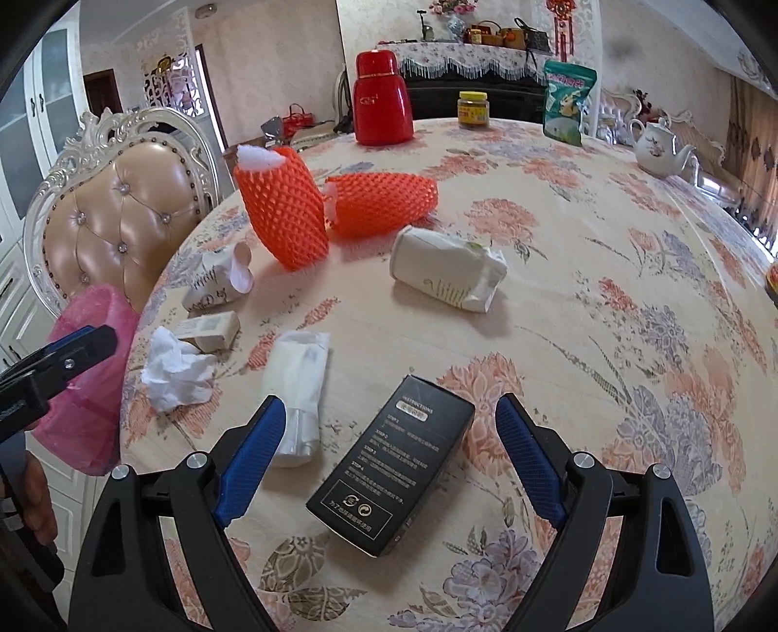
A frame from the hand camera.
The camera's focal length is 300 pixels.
How wide should I open the fingers to get around the crushed white cup at x=448, y=272?
Answer:
Close to 5.2 cm.
Depth estimate for the crushed white cup at x=448, y=272, please.
Answer:
I'd say 22.0 cm.
In this picture, how far from the camera is the white wrapper at x=297, y=389?
Answer:
It's 16.7 cm away.
Depth reading at the black box at x=394, y=467?
Answer:
Maybe 11.9 cm.
